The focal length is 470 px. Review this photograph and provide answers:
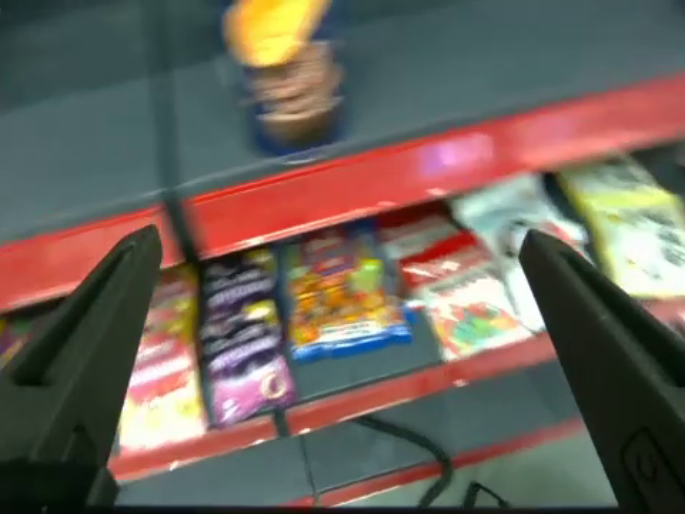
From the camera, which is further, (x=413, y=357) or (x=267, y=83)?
(x=413, y=357)

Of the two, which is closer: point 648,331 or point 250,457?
point 648,331

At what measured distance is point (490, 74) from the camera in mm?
331

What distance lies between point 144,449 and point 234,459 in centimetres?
38.0

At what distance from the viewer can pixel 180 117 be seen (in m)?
0.33

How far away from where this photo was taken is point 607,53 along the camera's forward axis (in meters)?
0.34

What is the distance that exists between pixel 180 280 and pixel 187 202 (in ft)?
1.54

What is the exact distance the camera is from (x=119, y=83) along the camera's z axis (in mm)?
366

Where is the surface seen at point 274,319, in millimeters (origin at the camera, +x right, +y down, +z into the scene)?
(-100, 91, 679)

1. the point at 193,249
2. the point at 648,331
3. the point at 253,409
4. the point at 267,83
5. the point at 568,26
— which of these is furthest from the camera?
the point at 253,409

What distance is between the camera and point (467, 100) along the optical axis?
314mm

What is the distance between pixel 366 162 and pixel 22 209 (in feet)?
0.72

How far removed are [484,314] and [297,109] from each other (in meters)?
0.49

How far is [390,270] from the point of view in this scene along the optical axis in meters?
0.71

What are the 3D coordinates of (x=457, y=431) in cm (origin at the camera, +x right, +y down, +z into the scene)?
(23.0, 35.6, 97.3)

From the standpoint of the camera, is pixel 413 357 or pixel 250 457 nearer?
pixel 413 357

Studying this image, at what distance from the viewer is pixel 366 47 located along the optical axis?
14.37 inches

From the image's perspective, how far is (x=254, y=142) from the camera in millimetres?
292

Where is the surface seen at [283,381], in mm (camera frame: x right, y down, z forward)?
(-81, 168, 627)

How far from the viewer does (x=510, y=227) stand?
71.7 cm

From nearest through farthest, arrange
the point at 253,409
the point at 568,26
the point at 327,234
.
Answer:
the point at 568,26 < the point at 253,409 < the point at 327,234

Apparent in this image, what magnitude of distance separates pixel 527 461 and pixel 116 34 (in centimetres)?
106.9

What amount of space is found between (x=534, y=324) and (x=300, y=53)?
1.841 ft
